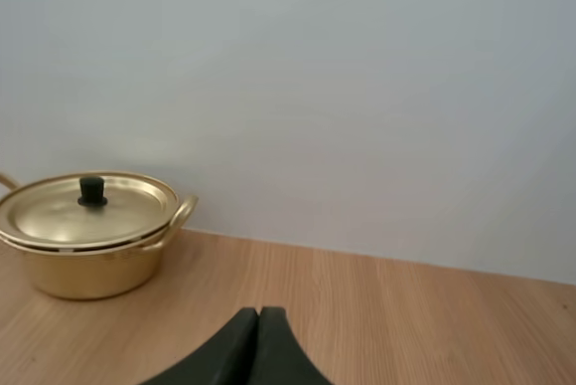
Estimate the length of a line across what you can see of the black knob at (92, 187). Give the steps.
Actual span: about 3.1 cm
Opposite edges: (92, 176), (92, 207)
Apparent span = 207 - 176 = 31 px
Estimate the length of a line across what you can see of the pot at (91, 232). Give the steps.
Actual span: about 12.6 cm
Opposite edges: (91, 172), (91, 298)
Apparent span = 298 - 172 = 126 px
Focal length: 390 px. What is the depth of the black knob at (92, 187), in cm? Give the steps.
Distance = focal length * actual span / apparent span = 390 * 3.1 / 31 = 39.0 cm
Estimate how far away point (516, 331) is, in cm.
42.5
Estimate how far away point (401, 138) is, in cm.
45.3
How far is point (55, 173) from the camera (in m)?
0.492
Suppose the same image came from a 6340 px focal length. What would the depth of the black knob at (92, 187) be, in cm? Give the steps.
Distance = focal length * actual span / apparent span = 6340 * 3.1 / 31 = 634.0 cm
